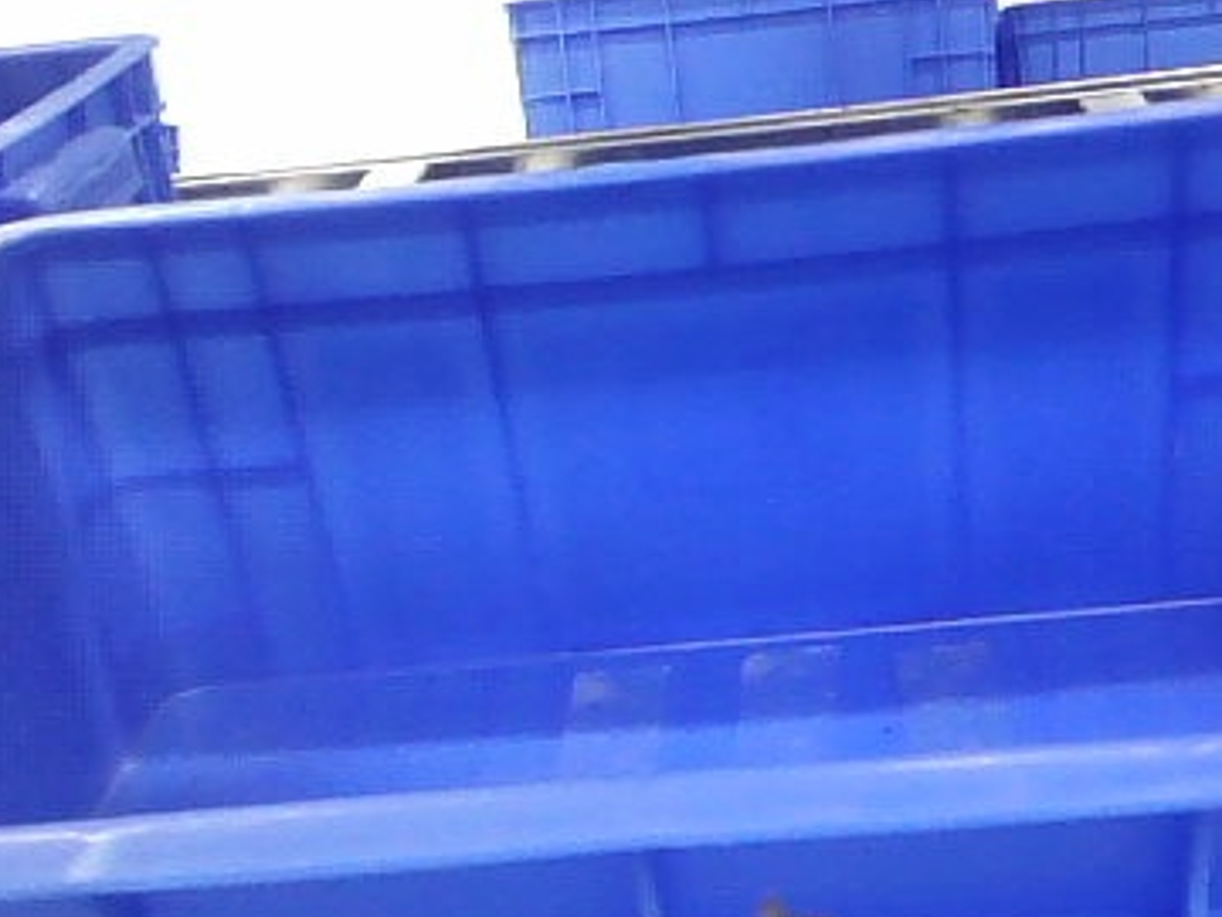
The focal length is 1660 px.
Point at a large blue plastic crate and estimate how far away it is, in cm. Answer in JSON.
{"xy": [894, 28], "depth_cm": 138.9}
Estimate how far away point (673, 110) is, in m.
1.413
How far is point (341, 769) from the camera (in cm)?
50.0
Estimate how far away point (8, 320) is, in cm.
47.4
